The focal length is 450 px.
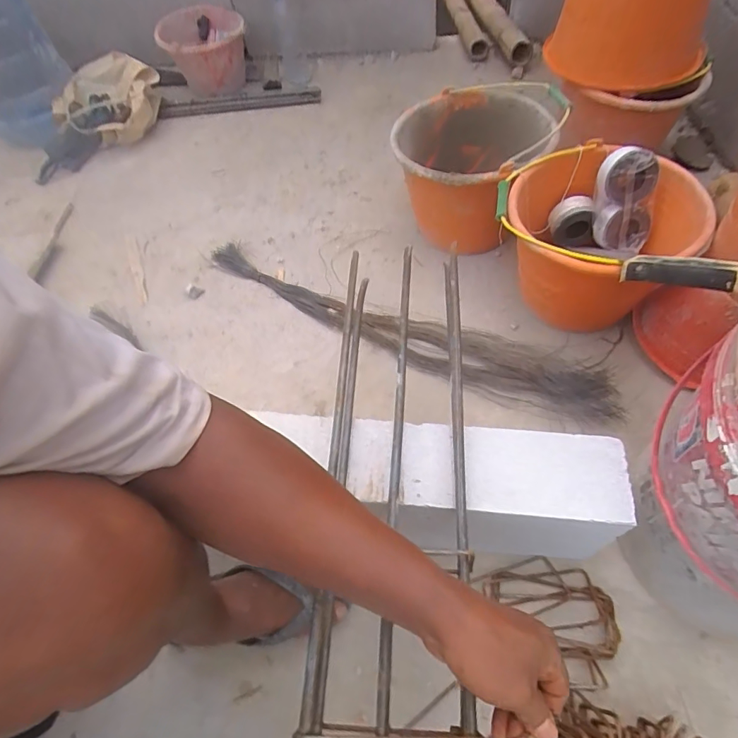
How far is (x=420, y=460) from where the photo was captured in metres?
0.526

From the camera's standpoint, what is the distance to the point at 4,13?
56.11 inches

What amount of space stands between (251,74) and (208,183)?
723 mm

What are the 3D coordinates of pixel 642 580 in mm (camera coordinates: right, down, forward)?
(393, 303, 612)

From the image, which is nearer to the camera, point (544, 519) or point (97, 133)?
point (544, 519)

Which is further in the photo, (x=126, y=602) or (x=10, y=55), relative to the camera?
(x=10, y=55)

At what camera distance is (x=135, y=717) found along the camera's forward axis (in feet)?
2.021

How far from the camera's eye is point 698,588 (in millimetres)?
595

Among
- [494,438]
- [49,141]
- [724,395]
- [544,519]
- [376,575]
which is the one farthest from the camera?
[49,141]

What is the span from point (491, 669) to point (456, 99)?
1.053m

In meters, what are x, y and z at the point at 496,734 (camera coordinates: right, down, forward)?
(0.098, 0.278, 0.331)

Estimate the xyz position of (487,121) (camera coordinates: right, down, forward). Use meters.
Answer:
(0.269, -0.553, 0.999)

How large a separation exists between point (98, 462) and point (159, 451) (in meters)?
0.032

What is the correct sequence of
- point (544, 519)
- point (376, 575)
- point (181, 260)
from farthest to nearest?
point (181, 260) → point (544, 519) → point (376, 575)

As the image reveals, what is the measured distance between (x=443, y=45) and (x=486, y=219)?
4.377 feet

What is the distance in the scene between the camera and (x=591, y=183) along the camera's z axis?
826 mm

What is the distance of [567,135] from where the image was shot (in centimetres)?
92.7

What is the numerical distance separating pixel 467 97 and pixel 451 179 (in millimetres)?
287

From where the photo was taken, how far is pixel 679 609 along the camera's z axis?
59.1cm

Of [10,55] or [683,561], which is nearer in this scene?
[683,561]

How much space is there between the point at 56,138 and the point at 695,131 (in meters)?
1.838

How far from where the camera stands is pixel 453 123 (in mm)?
1020

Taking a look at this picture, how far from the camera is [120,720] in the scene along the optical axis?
617 mm
